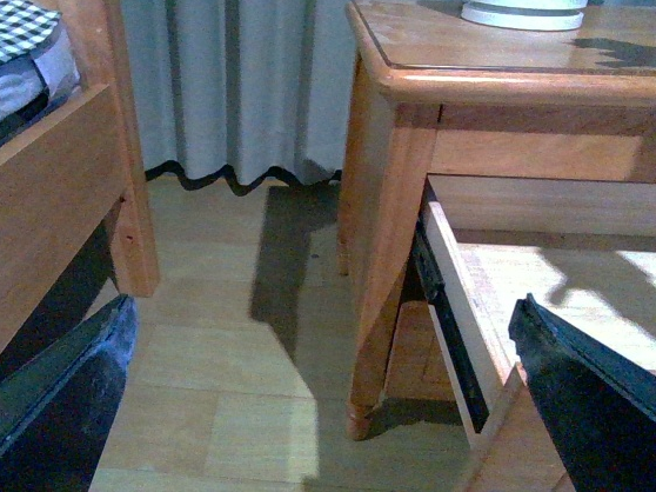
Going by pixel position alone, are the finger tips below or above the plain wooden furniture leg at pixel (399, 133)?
In the photo, the finger tips are below the plain wooden furniture leg at pixel (399, 133).
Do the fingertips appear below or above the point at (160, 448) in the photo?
The fingertips appear above the point at (160, 448) in the photo.
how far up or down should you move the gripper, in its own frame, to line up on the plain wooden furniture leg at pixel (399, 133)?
The gripper should go 6.2 cm down.
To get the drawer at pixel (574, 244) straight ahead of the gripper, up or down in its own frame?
You'd move down.
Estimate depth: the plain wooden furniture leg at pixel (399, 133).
That's 37.7 cm.
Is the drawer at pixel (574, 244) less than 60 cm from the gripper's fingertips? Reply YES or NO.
YES
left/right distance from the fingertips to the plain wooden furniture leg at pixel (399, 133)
About 8.8 cm right, I think.
